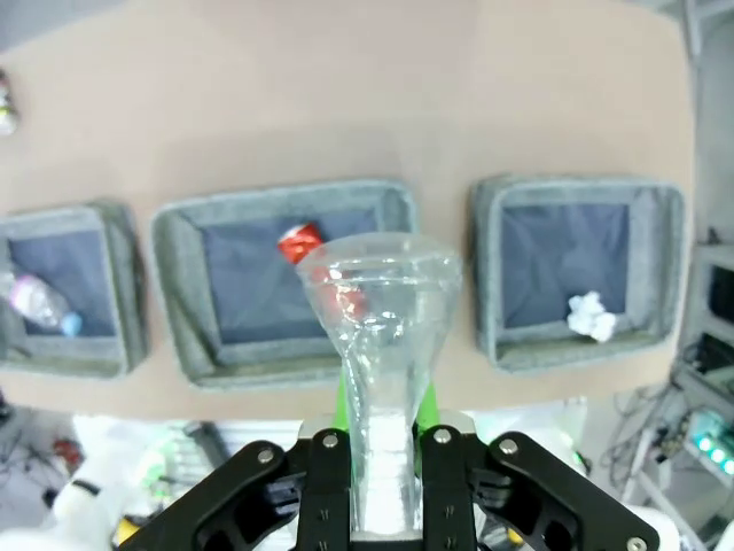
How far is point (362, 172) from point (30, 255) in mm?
506

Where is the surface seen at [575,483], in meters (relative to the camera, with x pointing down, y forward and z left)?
(0.048, 0.084, -0.051)

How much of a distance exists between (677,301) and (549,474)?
53.3cm

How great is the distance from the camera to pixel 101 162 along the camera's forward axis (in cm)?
46.5

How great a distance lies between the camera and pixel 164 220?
0.427m

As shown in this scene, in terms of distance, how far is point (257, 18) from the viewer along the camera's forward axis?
0.429 meters

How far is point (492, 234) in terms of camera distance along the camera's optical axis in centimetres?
42.0

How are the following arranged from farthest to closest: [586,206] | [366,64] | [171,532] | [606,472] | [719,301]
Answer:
[606,472]
[719,301]
[586,206]
[366,64]
[171,532]

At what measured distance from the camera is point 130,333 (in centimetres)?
46.8

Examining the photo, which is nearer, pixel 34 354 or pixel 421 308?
pixel 421 308

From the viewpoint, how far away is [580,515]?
0.074 meters

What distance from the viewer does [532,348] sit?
1.674 ft

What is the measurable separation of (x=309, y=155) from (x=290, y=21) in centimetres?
17.4

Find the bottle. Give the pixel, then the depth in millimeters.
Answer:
[379, 334], 120 millimeters

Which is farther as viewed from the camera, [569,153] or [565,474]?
[569,153]

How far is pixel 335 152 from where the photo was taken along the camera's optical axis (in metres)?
0.477

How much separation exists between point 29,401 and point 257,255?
1.725 ft

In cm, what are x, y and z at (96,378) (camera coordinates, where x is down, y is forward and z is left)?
(11.9, 45.4, 34.3)
